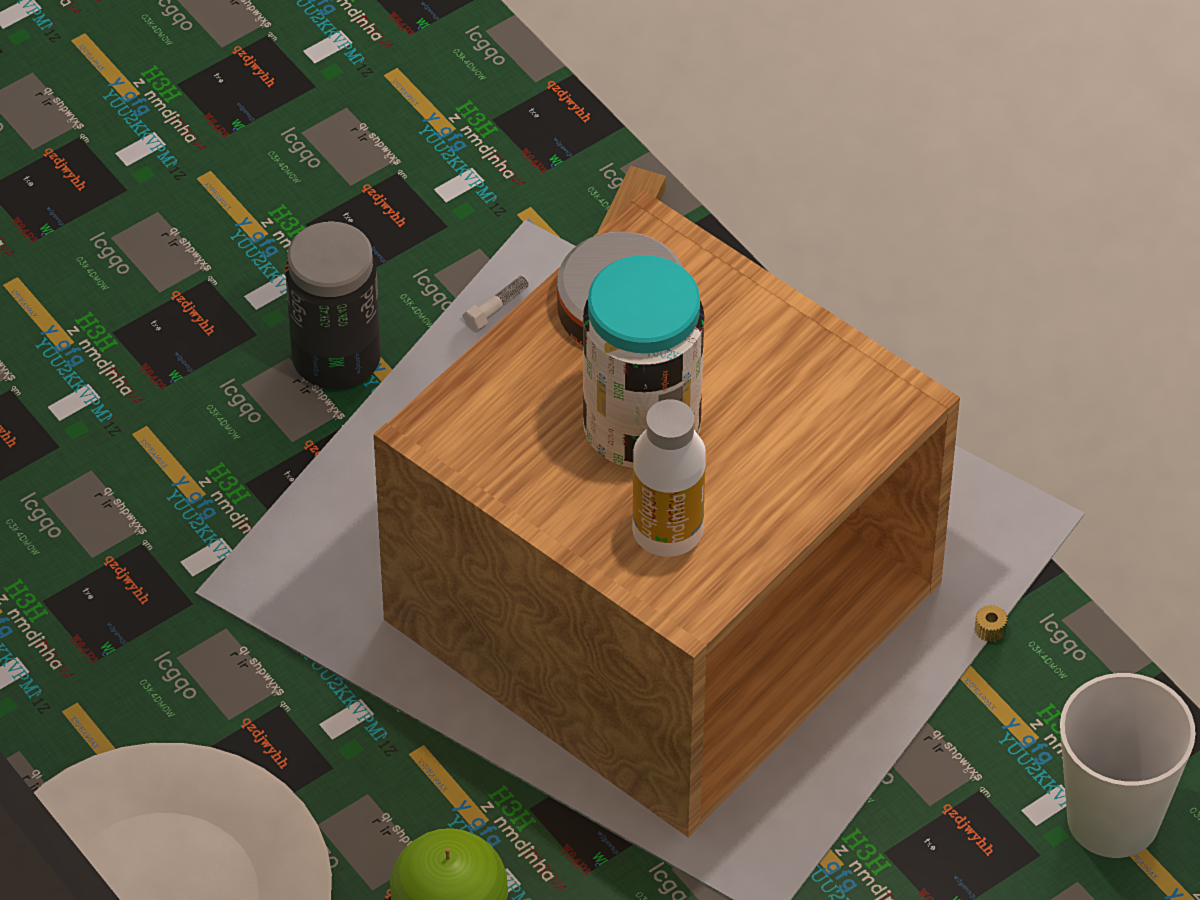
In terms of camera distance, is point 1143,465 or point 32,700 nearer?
point 32,700

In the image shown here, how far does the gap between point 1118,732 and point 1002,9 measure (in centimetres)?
151.6

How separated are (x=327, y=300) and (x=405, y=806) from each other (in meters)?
0.370

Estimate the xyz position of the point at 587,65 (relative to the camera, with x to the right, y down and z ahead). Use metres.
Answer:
(-0.012, -0.360, 4.620)

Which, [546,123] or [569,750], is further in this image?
[546,123]

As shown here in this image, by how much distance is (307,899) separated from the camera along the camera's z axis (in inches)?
127.60

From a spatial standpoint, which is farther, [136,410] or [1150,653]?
[1150,653]

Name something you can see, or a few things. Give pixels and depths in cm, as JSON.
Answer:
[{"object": "cup", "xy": [1122, 760], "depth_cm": 329.4}, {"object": "bottle", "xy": [668, 481], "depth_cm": 309.8}]

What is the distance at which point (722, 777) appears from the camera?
329.7cm

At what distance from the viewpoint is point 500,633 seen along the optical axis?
10.759 feet

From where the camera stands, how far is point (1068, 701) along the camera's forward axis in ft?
10.572

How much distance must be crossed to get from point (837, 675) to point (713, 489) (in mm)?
217

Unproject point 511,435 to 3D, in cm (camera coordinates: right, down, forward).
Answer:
(-5.8, -0.9, 322.0)

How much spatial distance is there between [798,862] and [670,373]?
14.37 inches

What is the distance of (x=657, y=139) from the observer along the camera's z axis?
4566mm

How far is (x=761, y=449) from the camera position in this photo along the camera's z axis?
3.214 m

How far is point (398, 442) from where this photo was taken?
321.6cm

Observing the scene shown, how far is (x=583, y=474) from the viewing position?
126.03 inches
